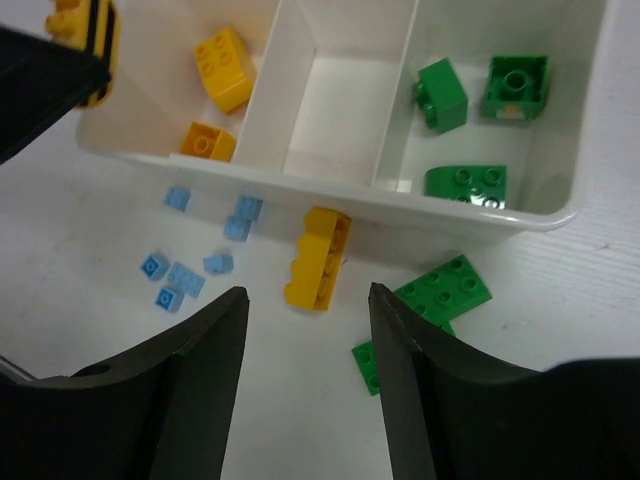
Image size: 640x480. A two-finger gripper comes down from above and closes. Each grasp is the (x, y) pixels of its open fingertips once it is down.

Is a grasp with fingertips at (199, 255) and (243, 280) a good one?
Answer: Yes

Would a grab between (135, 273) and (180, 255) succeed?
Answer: Yes

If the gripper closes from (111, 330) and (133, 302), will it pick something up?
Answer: No

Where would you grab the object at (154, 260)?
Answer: [[136, 296], [178, 237]]

